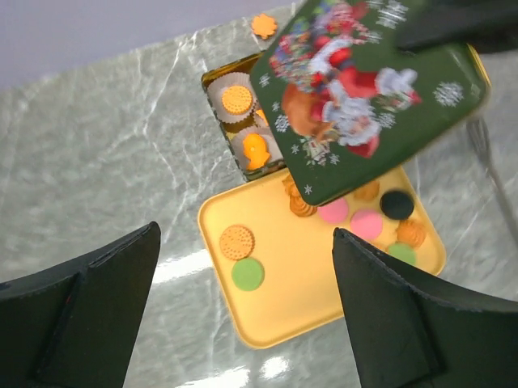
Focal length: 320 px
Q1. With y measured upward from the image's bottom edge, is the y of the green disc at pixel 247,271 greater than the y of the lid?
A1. no

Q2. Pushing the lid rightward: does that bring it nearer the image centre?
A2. no

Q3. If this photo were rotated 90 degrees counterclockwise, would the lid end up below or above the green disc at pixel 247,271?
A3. above

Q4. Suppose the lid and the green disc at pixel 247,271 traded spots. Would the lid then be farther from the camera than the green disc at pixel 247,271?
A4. yes

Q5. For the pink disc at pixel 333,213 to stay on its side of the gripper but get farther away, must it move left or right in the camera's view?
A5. right

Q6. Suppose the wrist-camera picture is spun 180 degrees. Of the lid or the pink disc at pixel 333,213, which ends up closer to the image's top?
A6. the pink disc

